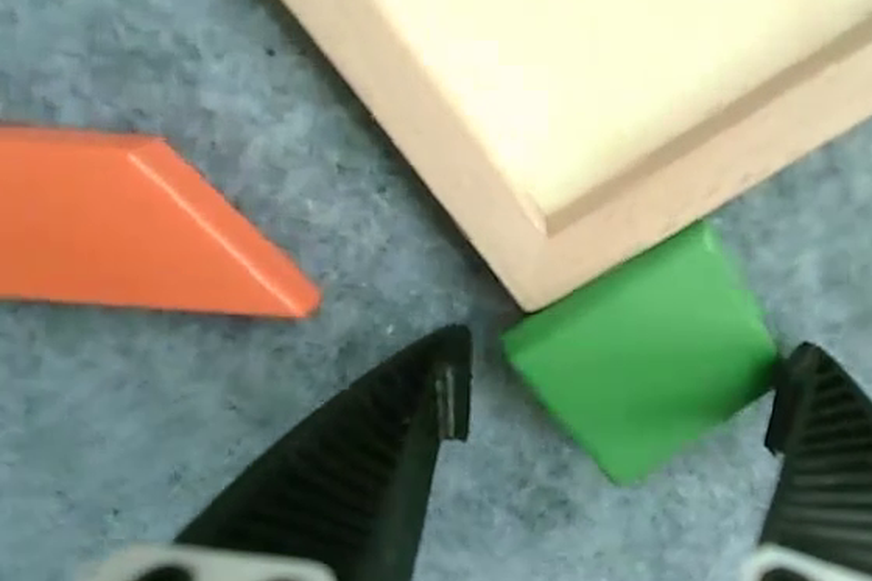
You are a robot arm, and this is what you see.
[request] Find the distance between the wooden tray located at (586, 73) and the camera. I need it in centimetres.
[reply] Estimated at 10.0cm.
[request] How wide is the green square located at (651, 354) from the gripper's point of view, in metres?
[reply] Somewhere near 0.034m.
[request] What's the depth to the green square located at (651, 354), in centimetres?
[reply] The green square located at (651, 354) sits about 10.6cm away.
